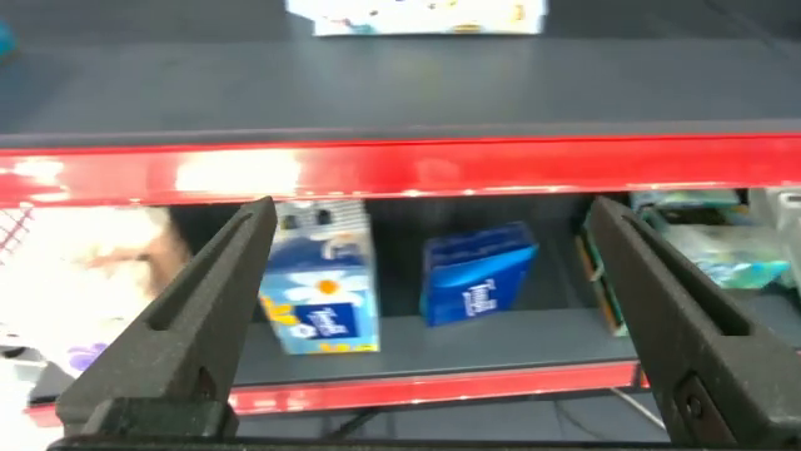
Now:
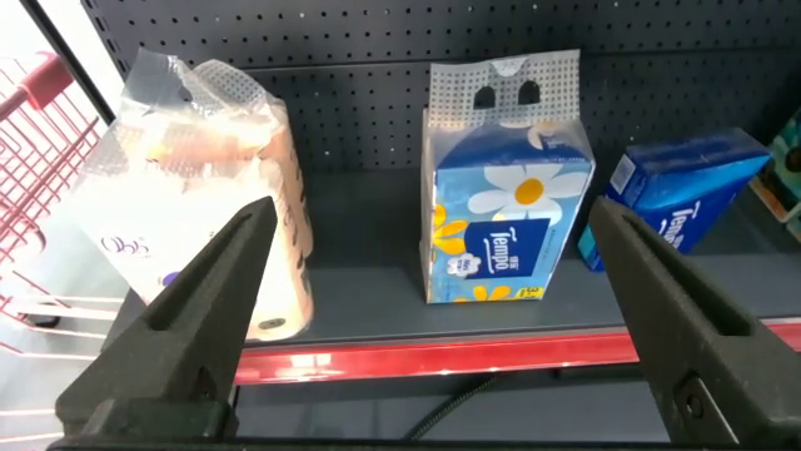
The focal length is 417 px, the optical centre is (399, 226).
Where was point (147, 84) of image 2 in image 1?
hidden
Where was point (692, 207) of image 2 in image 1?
[485, 283]
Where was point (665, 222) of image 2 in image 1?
[467, 293]
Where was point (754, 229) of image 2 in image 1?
[569, 287]
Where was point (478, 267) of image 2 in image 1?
[314, 332]
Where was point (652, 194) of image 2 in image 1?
[443, 278]
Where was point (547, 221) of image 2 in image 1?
[350, 304]
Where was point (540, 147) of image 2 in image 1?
[329, 257]
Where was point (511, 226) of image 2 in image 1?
[325, 307]
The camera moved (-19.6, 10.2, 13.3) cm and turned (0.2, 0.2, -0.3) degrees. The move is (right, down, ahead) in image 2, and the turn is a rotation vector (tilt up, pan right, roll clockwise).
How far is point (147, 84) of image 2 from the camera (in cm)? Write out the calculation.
Match in image 1: hidden, so can't triangulate
Depth ~ 40.7 cm
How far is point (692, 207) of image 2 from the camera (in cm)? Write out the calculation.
Match in image 1: (485, 283)
Lens distortion: small
Without the rotation = (485, 283) rotated by (-0.2, -0.2, 0.3) degrees = (483, 285)
Disparity in x = 483 - 692 = -209 px
Pixels from centre = 483 - 399 = 84 px
Depth = (focal length * move right - pixels from centre * move ahead) / disparity = (417 * (-19.6) - 84 * 13.3) / (-209) = (-8173.2 - 1117.2) / (-209) = -9290.4 / (-209) = 44.5 cm
